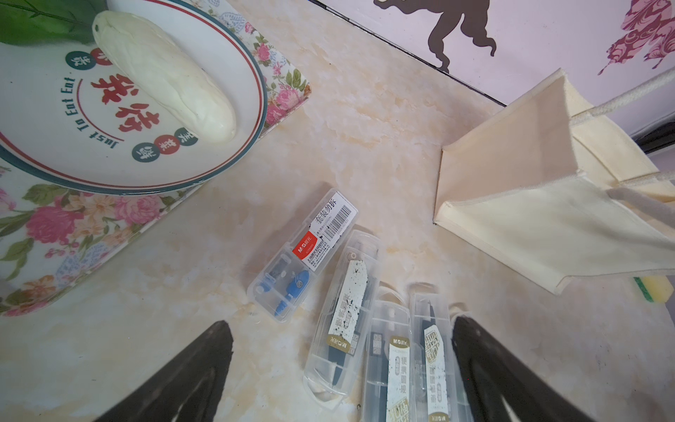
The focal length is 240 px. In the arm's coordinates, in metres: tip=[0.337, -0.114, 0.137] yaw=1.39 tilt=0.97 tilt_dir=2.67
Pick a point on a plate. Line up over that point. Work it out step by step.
Plate: at (252, 109)
Where the gripper would land: (283, 329)
Gap right in the picture ≈ -0.054 m
Gap up in the picture ≈ 0.183 m
Picture right, in the arm's axes = (cos(yaw), sin(yaw)) = (cos(1.39), sin(1.39)) = (0.180, 0.984)
Picture up, in the arm's axes = (-sin(yaw), cos(yaw)) = (-0.984, 0.180)
Move = gap right × picture right + gap up × picture up = -0.054 × (0.180, 0.984) + 0.183 × (-0.984, 0.180) = (-0.190, -0.020) m
Goal = tip + move = (0.337, -0.114) + (-0.190, -0.020) = (0.147, -0.134) m
Distance to move = √((-0.190)² + (-0.020)²) = 0.191 m
Lined up to begin with (within 0.02 m)? 0.191 ≥ 0.02, so no
